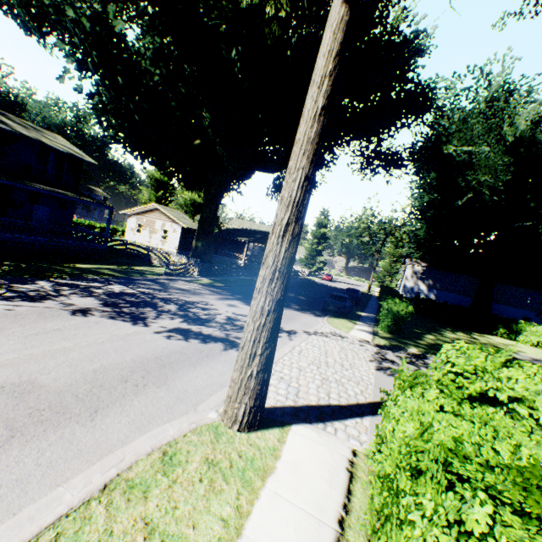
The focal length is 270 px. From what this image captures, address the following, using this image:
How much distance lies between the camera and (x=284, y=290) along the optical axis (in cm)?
558

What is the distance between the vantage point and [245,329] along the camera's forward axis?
222 inches

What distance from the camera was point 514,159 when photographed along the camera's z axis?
24.6m

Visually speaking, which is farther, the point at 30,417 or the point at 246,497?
the point at 30,417

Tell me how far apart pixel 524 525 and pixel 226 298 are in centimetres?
1684

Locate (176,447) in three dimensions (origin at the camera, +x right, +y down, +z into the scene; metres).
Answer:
(-1.66, 3.11, 4.78)

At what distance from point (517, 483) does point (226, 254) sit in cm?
4729

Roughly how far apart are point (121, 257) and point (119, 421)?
2420cm

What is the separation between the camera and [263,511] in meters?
3.97

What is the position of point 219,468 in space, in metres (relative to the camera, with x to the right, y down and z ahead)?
(-0.86, 3.31, 4.54)

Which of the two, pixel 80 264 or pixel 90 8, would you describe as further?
pixel 80 264

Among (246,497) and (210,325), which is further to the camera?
(210,325)

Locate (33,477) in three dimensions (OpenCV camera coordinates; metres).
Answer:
(-3.36, 2.92, 3.83)

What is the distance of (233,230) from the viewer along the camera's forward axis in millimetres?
48406

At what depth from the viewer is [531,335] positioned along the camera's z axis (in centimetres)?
2903

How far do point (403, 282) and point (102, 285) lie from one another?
4655 centimetres

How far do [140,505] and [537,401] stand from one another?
19.0ft

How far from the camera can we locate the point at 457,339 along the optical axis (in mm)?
23125

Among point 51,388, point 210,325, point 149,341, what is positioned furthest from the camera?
point 210,325

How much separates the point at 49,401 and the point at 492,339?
116 feet

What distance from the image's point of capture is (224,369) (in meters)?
8.21

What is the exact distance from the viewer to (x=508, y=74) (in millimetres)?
23688

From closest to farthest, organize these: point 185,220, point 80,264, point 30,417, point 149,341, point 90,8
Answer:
1. point 30,417
2. point 149,341
3. point 90,8
4. point 80,264
5. point 185,220
